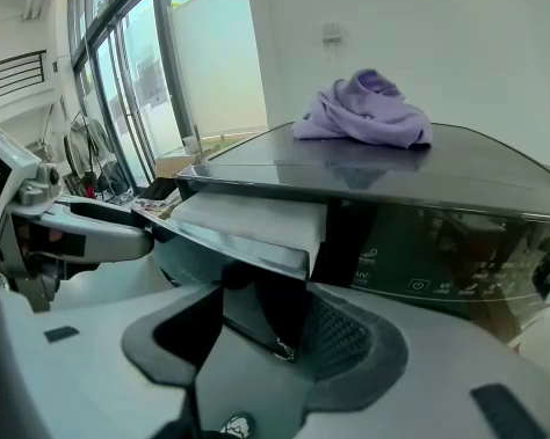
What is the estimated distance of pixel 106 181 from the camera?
1.860 meters

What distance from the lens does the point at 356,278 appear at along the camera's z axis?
0.151m

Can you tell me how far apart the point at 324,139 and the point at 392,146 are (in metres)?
0.106

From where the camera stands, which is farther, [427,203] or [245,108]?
[245,108]

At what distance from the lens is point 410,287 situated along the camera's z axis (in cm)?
13.1

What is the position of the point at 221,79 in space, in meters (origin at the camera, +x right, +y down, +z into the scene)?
(-0.395, -1.036, 1.021)

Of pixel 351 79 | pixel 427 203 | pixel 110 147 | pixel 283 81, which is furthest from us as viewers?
pixel 110 147

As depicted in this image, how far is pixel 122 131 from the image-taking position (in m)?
1.689

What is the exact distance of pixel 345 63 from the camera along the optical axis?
0.577m

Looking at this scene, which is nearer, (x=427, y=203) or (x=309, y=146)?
(x=427, y=203)

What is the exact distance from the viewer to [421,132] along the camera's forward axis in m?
0.163

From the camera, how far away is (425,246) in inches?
4.25

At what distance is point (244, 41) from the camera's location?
80.9 cm

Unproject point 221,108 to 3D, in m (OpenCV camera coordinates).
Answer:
(-0.420, -0.868, 1.168)

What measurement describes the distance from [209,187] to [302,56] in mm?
854

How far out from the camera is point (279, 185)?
0.145 metres

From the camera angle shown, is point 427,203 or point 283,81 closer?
point 427,203

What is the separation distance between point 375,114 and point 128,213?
1.166 ft

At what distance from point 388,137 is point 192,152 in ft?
3.960

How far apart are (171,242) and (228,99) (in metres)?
1.368

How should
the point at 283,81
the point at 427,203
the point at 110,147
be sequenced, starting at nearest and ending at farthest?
the point at 427,203 < the point at 283,81 < the point at 110,147

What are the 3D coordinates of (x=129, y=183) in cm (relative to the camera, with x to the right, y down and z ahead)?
(-228.3, -51.5, 220.3)

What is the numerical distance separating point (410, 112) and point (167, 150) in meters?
2.104
